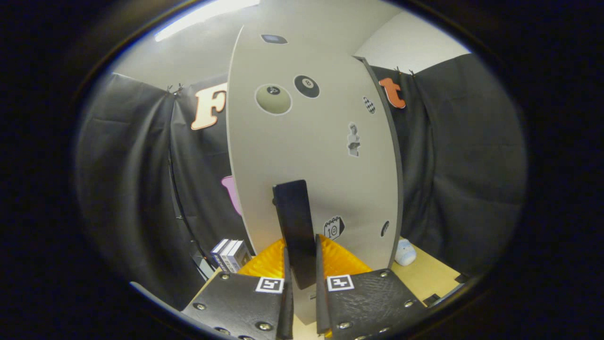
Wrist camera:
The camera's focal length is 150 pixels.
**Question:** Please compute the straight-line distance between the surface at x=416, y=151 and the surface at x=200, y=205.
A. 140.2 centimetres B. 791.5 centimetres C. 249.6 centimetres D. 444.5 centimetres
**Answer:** A

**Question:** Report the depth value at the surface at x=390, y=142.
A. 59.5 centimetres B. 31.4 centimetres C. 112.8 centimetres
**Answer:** B

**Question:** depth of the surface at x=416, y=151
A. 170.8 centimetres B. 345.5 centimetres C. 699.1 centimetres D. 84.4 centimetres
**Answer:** D

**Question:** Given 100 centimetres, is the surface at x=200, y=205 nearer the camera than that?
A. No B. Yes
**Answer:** B

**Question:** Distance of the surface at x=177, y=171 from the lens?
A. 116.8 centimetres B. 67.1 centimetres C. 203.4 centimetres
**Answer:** B

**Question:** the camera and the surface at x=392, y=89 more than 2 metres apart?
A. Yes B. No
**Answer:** B

